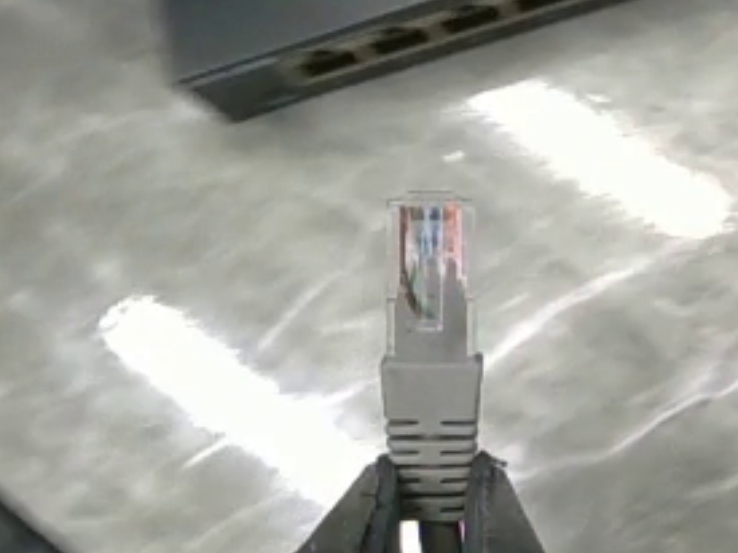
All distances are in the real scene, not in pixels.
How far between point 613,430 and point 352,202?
0.07 m

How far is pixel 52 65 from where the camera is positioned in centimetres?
24.9

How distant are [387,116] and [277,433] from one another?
0.226 feet

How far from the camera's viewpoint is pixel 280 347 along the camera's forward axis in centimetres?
22.1

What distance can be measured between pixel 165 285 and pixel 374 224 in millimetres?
48

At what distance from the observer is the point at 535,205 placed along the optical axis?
209 millimetres

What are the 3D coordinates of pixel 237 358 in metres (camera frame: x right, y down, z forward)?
(-0.027, 0.017, 0.224)

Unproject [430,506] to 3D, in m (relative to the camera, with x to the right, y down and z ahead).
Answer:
(0.008, 0.030, 0.137)

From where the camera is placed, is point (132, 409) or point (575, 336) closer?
point (575, 336)

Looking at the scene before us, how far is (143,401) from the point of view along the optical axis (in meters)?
0.23

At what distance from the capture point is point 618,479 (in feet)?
0.64

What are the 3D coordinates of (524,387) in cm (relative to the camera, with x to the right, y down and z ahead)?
(3.0, 2.2, 20.4)

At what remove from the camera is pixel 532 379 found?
204mm

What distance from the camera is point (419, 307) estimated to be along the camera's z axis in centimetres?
13.7

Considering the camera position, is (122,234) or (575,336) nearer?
(575,336)

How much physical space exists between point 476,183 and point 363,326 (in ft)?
0.12

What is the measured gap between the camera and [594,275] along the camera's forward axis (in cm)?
20.3

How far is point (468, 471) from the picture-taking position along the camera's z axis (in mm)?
136

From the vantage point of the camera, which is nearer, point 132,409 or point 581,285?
point 581,285

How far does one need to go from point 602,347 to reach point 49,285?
0.400ft

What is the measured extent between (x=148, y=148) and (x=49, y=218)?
0.091 ft
